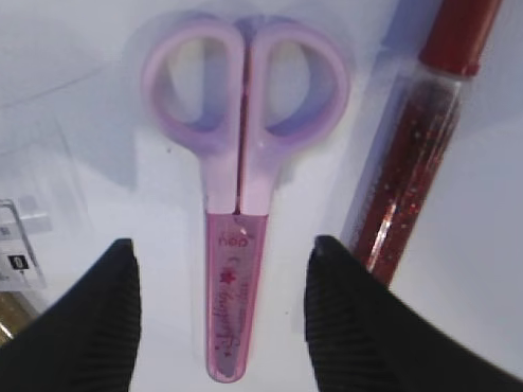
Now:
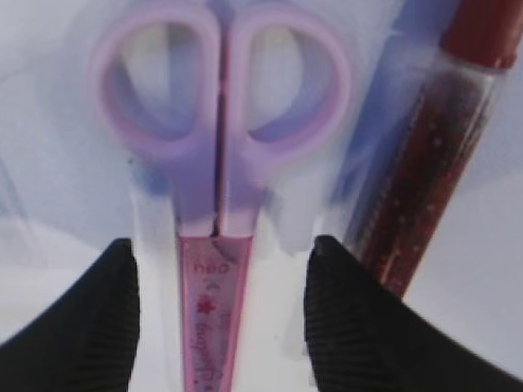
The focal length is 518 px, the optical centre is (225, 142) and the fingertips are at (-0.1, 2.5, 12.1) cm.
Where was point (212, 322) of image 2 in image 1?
[232, 291]
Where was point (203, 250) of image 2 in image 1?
[227, 226]
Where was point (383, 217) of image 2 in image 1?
[376, 200]
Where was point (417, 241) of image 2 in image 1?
[405, 219]
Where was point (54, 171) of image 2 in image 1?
[108, 157]
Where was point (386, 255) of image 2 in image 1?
[380, 232]
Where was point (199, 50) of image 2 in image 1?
[228, 60]
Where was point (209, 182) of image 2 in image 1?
[233, 168]
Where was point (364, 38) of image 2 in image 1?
[359, 53]
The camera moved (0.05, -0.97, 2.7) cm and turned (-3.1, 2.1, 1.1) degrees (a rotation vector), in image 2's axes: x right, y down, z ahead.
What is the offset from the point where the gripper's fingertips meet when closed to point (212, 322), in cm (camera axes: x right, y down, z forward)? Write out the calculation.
In image 1: (232, 291)
Lens distortion: small
Corrected for the turn = (232, 291) rotated by (3.1, -2.1, -1.1) degrees = (216, 261)
Parallax in y = 261 - 322 = -61 px
Pixels from centre = 261 - 142 = 119 px
Depth = (focal length · move down - pixels from centre · move ahead) / parallax = (518 · (-0.97) - 119 · 2.7) / (-61) = (-502.46 - 321.3) / (-61) = -823.76 / (-61) = 13.5 cm
Right of the camera = (x - centre x) · depth / focal length = (212 - 225) · 13.5 / 518 = -0.3 cm
Down from the camera = (y - centre y) · depth / focal length = (322 - 142) · 13.5 / 518 = 4.7 cm
Offset = (right, down, depth) - fingertips = (-0.3, 4.7, 13.5) - (-0.1, 2.5, 12.1) = (-0.2, 2.2, 1.4) cm
Between the fingers? no
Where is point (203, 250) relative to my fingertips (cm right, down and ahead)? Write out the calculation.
In image 1: (227, 226)
Lens distortion: small
Corrected for the turn = (227, 226) rotated by (3.1, -2.1, -1.1) degrees = (209, 198)
Parallax in y = 198 - 250 = -52 px
Pixels from centre = 198 - 142 = 56 px
Depth = (focal length · move down - pixels from centre · move ahead) / parallax = (518 · (-0.97) - 56 · 2.7) / (-52) = (-502.46 - 151.2) / (-52) = -653.66 / (-52) = 12.6 cm
Right of the camera = (x - centre x) · depth / focal length = (203 - 225) · 12.6 / 518 = -0.5 cm
Down from the camera = (y - centre y) · depth / focal length = (250 - 142) · 12.6 / 518 = 2.6 cm
Offset = (right, down, depth) - fingertips = (-0.5, 2.6, 12.6) - (-0.1, 2.5, 12.1) = (-0.4, 0.1, 0.5) cm
Between the fingers? yes
